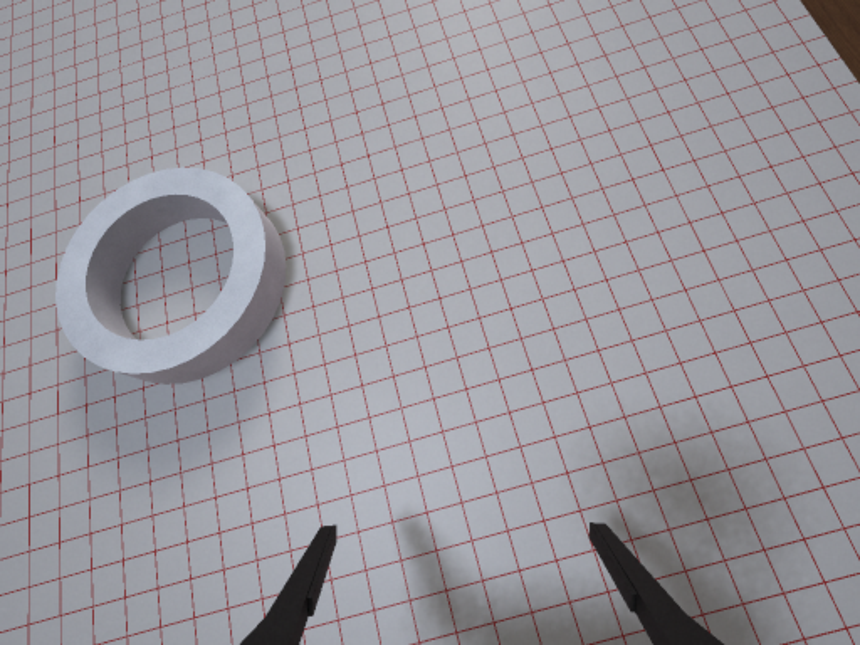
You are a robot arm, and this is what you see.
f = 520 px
lateral and vertical TCP move to the roll of tape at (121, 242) (cm; positive means right and up)	-17, 9
the surface at (571, 414) lateral position vs fingertips (cm; positive means right)	5
the roll of tape axial distance ahead of gripper (cm)	12
the surface at (815, 370) in-plane gripper correction (cm; count right and up as positive)	15, 4
EE vertical move in image to aim at the surface at (630, 188)	up
wrist frame vert delta from the tool axis to the surface at (571, 414) (cm; use signs: + is up)	2
